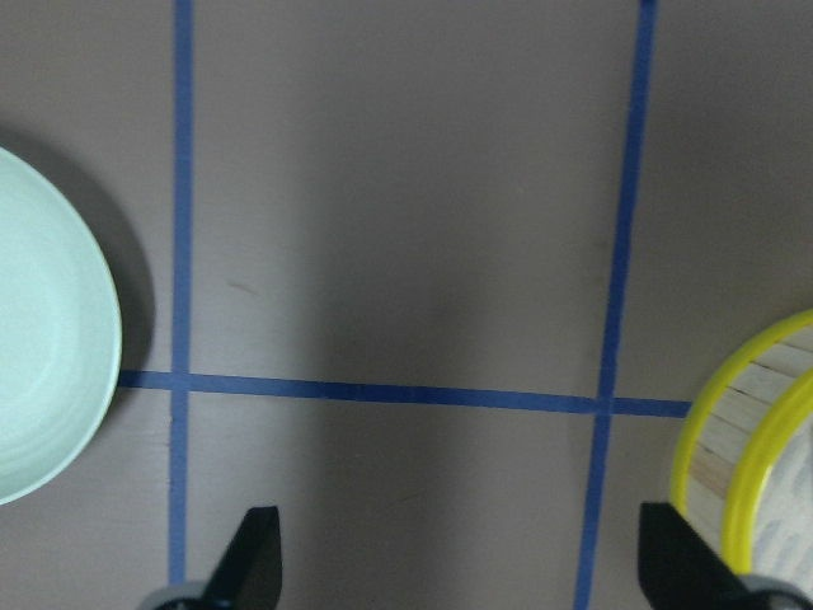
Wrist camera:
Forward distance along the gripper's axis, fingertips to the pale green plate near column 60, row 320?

roughly 162 mm

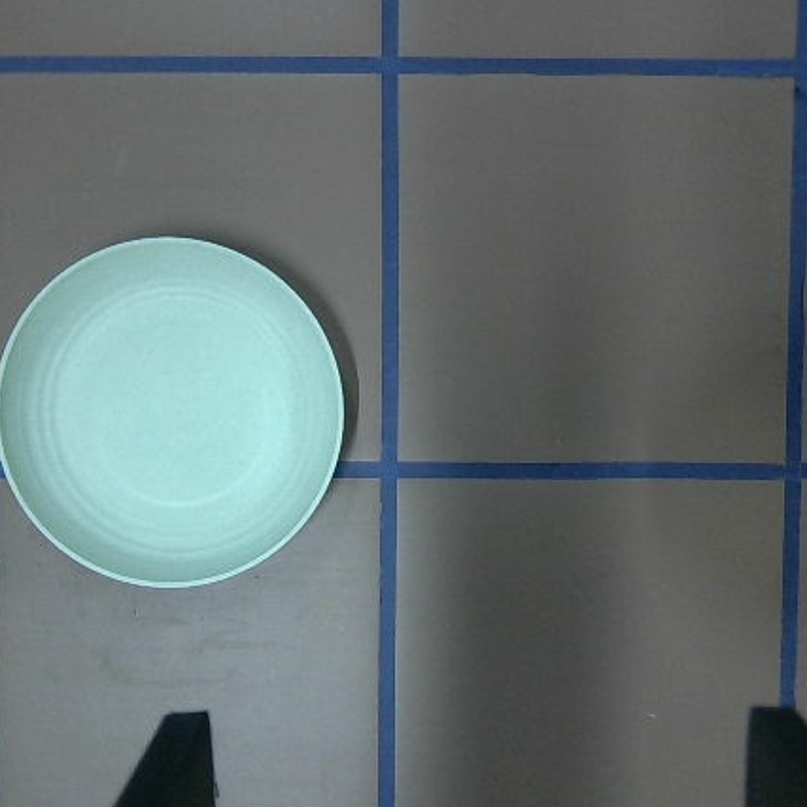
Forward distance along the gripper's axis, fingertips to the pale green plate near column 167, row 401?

roughly 366 mm

